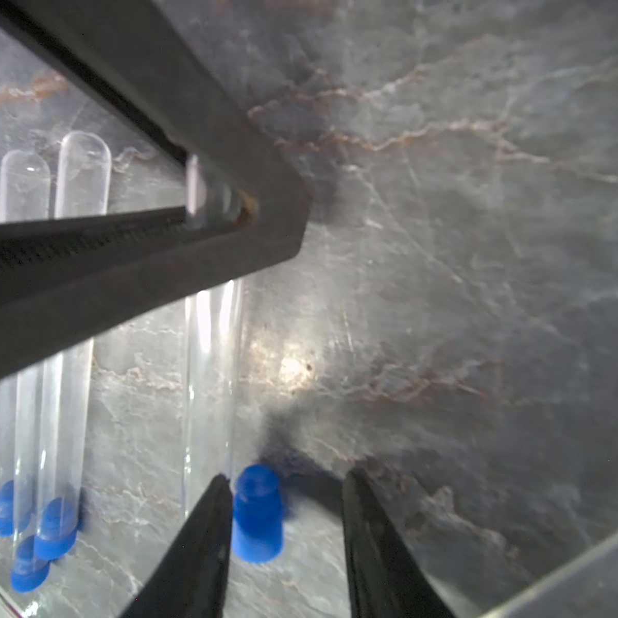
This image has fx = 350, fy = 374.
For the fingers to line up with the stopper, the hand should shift 0.008 m to the left.
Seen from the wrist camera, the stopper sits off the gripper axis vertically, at 0.007 m down.
